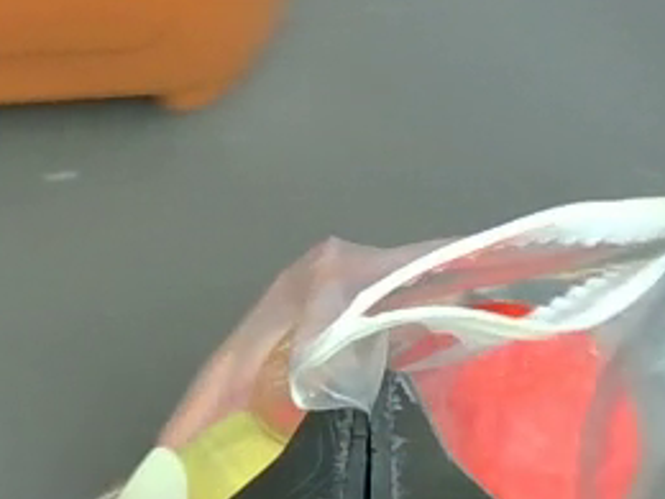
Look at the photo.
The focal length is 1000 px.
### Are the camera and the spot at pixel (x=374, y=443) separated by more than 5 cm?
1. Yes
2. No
1.

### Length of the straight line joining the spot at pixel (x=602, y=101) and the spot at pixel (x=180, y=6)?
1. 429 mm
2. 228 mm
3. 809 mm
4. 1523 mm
2.

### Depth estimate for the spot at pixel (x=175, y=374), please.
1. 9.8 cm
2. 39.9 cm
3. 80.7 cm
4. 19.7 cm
2.

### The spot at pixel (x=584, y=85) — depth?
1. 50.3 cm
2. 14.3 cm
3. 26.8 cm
1.

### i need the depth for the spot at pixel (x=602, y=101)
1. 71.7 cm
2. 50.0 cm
2.

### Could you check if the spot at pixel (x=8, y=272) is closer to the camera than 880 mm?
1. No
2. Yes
2.

